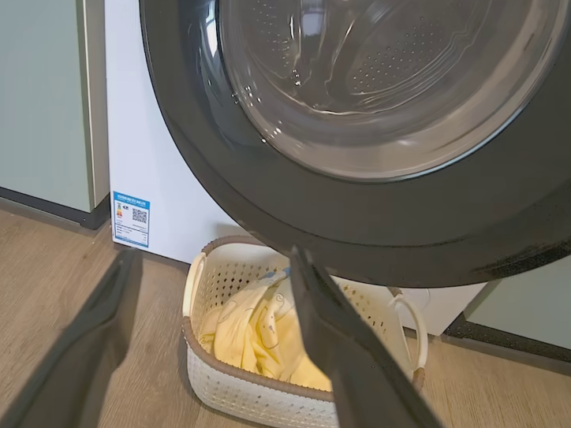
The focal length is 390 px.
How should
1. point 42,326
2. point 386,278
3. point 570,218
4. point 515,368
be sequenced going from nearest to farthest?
point 570,218
point 386,278
point 42,326
point 515,368

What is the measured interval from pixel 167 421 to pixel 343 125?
450mm

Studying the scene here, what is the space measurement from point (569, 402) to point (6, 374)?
89.3cm

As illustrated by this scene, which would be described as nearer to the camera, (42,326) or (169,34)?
(169,34)

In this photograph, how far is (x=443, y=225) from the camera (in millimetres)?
377

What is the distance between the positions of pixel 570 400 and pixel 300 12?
29.71 inches

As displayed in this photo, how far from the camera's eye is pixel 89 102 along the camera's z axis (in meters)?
0.52

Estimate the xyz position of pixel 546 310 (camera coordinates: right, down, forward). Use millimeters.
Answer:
(383, 144, 640)

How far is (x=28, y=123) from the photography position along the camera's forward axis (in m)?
0.55

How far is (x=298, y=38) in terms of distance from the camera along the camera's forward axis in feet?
1.51

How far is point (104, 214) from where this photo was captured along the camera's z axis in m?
0.71

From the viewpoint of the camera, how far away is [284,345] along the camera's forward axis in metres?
0.51

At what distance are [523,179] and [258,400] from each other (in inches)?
13.82

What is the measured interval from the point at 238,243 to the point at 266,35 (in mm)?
299

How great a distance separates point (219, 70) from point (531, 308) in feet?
1.88

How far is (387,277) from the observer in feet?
1.36

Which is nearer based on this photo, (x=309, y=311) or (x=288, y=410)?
(x=309, y=311)

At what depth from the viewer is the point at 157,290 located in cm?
66.0

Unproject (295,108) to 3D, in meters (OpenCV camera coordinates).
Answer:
(0.011, -0.136, 0.502)

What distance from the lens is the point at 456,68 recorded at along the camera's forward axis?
448 millimetres

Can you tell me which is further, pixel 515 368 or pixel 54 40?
pixel 515 368

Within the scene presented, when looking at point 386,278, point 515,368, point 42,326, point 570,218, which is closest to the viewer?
point 570,218

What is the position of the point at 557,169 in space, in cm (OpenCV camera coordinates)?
(19.7, -3.3, 31.4)
